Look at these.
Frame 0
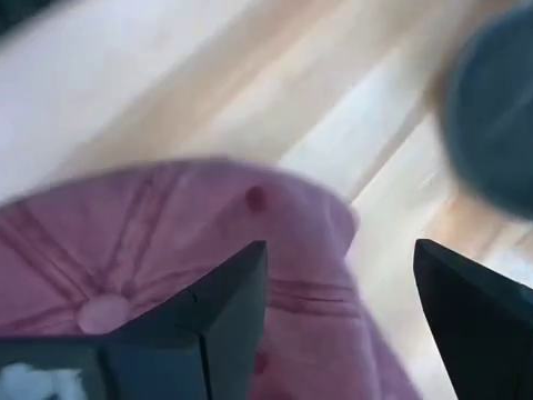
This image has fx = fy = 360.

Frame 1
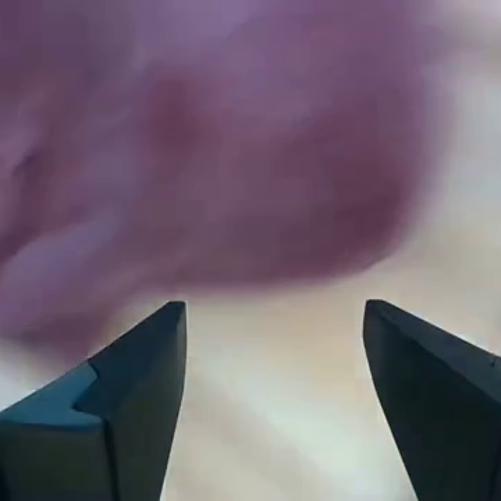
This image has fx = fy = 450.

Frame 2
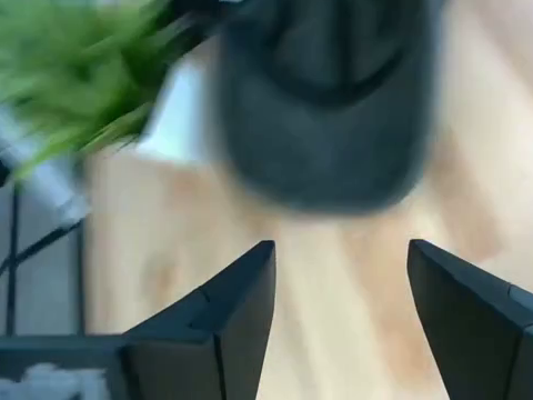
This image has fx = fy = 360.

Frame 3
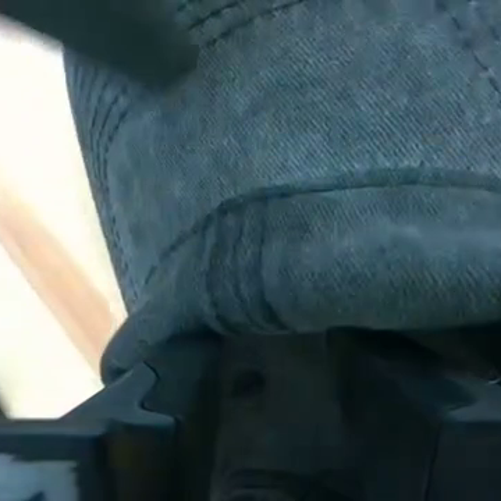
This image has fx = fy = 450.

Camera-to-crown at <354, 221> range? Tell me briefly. Estimated at 3.0 inches.
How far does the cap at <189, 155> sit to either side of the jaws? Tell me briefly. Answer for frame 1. 1.3 inches to the left.
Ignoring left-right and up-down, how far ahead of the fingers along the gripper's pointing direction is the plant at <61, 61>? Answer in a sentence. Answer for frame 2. The plant at <61, 61> is 4.2 inches ahead.
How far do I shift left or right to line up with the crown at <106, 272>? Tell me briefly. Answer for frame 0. Estimate: 4.3 inches to the left.
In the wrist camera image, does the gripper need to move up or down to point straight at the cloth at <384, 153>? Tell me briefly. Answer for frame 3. Up from the camera's view.
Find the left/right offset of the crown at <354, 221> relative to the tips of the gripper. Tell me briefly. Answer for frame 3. Maybe 0.4 inches to the right.
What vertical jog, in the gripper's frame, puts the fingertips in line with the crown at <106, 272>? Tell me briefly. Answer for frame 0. A correction of 1.4 inches down.
